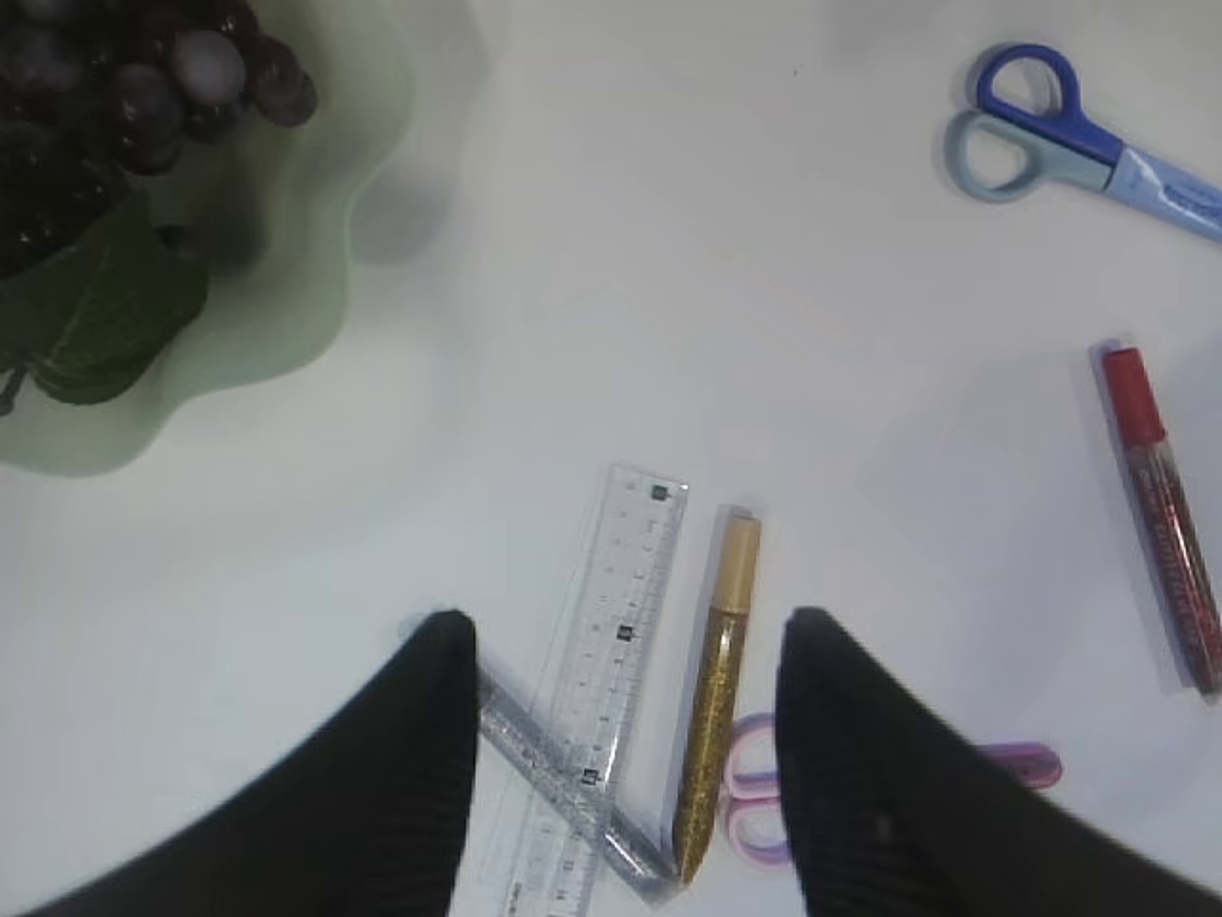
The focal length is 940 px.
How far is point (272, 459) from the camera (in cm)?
32.2
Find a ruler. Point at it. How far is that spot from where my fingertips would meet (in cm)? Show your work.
Where the fingertips would meet: pixel (630, 674), depth ≈ 12.0 cm
Ruler: pixel (631, 558), depth ≈ 33.0 cm
Forward = object depth − fingertip depth = 33.0 − 12.0 = 21.0 cm
Right of the fingertips ≈ 0.4 cm
Down from the fingertips ≈ 1.5 cm
Straight-line distance = √(forward² + right² + down²) = √(21.0² + 0.4² + 1.5²) = 21.1 cm
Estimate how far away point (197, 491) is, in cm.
32.2
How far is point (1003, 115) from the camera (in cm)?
32.1
